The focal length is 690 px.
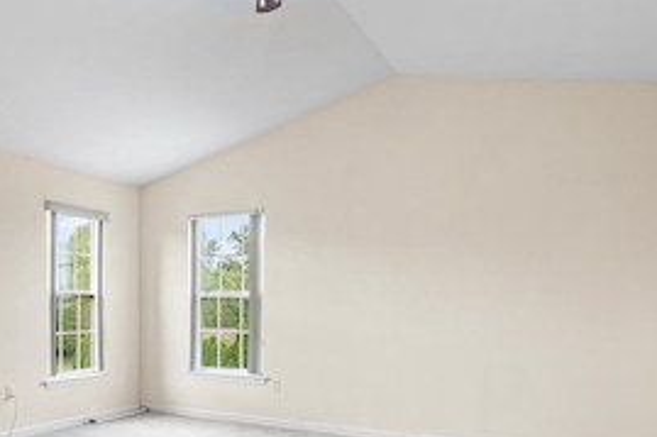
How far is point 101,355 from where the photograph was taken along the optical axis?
654 cm

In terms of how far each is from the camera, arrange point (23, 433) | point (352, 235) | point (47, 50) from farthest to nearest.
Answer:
1. point (352, 235)
2. point (23, 433)
3. point (47, 50)

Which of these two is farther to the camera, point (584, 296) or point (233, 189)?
point (233, 189)

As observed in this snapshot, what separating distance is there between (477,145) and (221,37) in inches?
93.7

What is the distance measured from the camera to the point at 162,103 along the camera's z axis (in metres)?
5.51

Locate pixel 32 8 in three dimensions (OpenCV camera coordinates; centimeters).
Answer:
(-167, -120, 380)

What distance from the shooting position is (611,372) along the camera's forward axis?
18.6ft

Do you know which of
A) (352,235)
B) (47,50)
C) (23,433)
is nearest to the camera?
(47,50)

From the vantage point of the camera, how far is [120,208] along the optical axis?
6.99m

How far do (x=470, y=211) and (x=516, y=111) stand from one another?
82cm

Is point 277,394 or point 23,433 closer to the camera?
point 23,433

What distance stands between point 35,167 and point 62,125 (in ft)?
2.43

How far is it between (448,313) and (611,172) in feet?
5.01

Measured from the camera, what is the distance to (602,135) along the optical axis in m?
5.86

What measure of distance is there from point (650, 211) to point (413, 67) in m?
2.00

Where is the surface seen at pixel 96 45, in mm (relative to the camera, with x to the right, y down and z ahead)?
(-1495, -1117, 4392)

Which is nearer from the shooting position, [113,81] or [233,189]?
[113,81]

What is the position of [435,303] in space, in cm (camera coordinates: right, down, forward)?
(83, 73, 611)

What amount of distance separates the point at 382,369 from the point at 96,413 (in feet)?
8.96

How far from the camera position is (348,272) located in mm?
6400

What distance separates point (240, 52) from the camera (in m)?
5.09

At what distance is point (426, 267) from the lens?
6.17 meters

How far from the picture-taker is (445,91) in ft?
20.5
